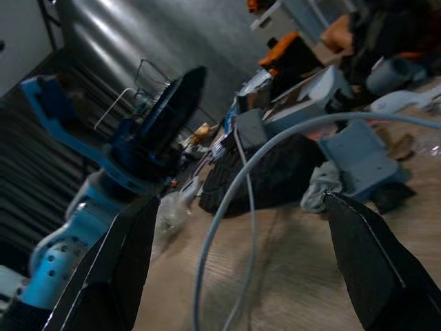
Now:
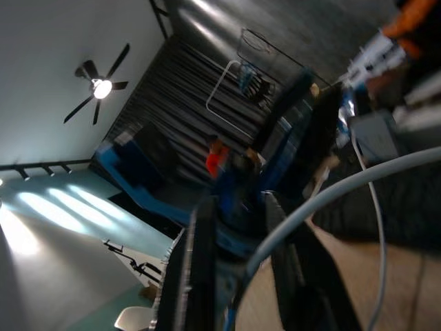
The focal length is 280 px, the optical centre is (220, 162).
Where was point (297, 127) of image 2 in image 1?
moved
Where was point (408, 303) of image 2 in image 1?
[267, 242]
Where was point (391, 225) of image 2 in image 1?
[258, 188]
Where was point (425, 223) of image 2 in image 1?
[280, 180]
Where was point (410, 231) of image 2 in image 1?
[270, 189]
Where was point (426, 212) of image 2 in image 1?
[281, 171]
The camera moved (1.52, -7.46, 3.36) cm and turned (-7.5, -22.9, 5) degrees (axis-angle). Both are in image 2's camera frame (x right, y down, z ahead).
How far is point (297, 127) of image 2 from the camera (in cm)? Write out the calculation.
Same point in image 1: it moved, so can't triangulate
Depth: about 13.8 cm
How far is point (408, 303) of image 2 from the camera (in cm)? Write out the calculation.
Same point in image 1: (267, 242)
Lens distortion: small
Without the rotation = (267, 242) rotated by (7.5, 22.9, -5) degrees = (401, 203)
Shift in y = 203 - 303 = -100 px
Pixels from centre = 203 - 162 = 41 px
Depth = (focal length * move down - pixels from centre * move ahead) / shift = (280 * (-7.46) - 41 * 3.36) / (-100) = (-2088.8 - 137.76) / (-100) = -2226.56 / (-100) = 22.3 cm
